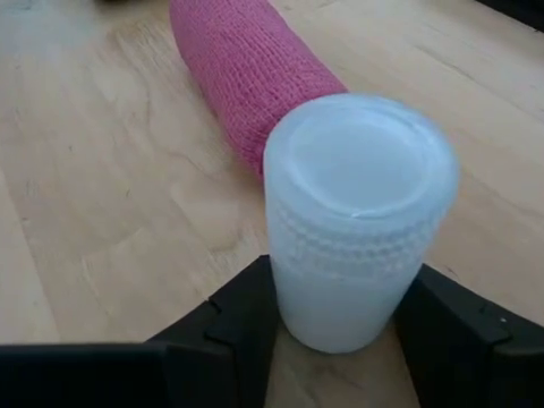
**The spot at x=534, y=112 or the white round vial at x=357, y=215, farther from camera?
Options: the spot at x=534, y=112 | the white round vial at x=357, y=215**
the spot at x=534, y=112

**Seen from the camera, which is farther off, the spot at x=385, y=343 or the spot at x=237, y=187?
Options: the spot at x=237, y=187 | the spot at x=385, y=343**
the spot at x=237, y=187

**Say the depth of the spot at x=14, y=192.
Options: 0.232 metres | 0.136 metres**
0.136 metres

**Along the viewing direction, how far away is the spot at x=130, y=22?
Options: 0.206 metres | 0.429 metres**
0.206 metres

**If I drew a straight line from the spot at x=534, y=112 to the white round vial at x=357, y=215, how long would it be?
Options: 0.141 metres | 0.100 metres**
0.141 metres

